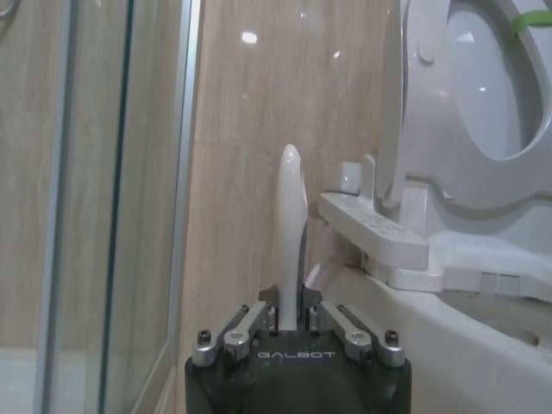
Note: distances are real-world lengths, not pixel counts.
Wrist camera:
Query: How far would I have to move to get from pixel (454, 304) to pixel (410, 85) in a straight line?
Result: roughly 28.8 centimeters
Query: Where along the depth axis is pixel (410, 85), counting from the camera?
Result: It's roughly 47.8 centimeters from the lens.
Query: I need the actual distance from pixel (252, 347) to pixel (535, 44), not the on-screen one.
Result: Just about 71.7 centimeters.
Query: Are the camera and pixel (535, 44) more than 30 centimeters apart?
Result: Yes.
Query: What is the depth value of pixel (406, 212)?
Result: 50.4 centimeters.
